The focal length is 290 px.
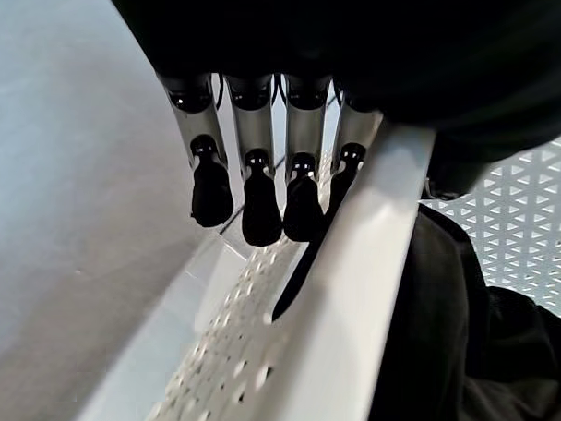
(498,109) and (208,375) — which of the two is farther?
(208,375)

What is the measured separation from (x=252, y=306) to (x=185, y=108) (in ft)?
0.315

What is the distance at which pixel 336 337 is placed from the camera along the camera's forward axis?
0.197ft

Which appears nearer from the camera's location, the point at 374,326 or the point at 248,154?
the point at 374,326

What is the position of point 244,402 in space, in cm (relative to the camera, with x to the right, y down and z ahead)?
(-0.8, 4.2, 6.2)

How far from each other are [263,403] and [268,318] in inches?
1.50

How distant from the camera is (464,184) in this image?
3.52 inches

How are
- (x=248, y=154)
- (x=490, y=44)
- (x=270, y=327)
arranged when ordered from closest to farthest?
(x=490, y=44), (x=270, y=327), (x=248, y=154)

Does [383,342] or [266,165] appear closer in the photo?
[383,342]

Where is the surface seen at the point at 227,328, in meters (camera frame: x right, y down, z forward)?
(-0.033, 0.073, 0.176)

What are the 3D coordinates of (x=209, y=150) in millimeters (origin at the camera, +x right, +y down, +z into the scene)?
(-30, -26, 127)

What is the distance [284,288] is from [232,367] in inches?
1.39

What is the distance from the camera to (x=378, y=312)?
63mm

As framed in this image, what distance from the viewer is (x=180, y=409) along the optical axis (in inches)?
6.20

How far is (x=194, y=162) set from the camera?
0.425 ft

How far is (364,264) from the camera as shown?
0.221ft

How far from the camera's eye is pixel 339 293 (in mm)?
64

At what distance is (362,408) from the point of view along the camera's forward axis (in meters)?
0.055

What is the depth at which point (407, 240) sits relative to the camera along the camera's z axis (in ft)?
0.241

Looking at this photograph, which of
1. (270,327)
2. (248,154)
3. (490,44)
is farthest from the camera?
(248,154)

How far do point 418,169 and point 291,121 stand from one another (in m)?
0.065

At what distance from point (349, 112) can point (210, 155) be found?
0.197 ft
